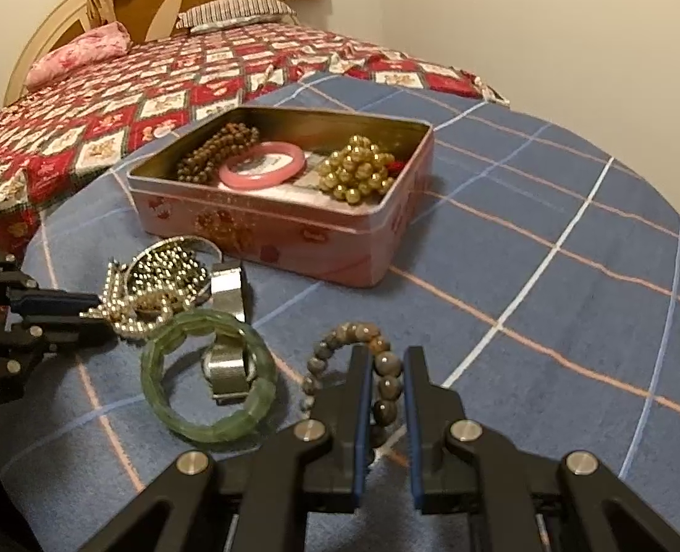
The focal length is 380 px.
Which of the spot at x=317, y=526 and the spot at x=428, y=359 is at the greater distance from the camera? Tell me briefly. The spot at x=428, y=359.
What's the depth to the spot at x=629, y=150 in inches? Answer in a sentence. The depth is 40.0 in.
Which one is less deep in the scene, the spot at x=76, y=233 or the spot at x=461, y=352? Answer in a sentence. The spot at x=461, y=352 is closer to the camera.
